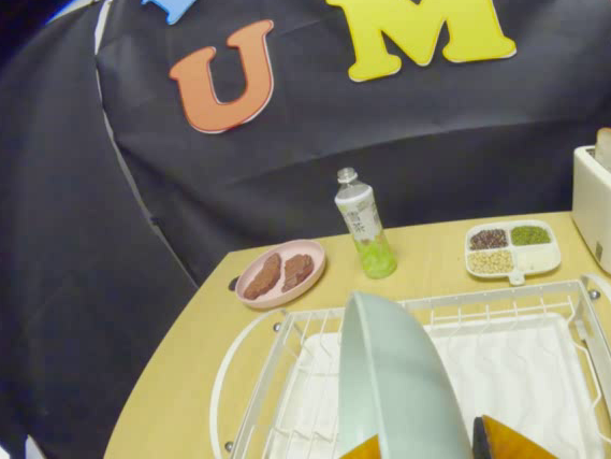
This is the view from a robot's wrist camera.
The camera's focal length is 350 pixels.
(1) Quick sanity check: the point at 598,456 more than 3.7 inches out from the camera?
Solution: yes
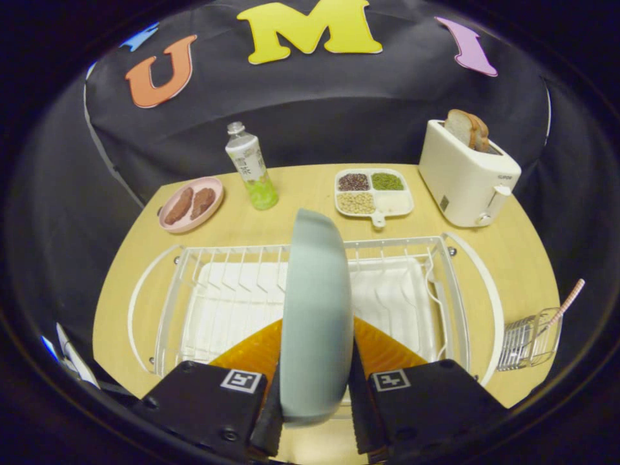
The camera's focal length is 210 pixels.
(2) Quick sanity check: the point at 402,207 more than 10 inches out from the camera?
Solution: yes
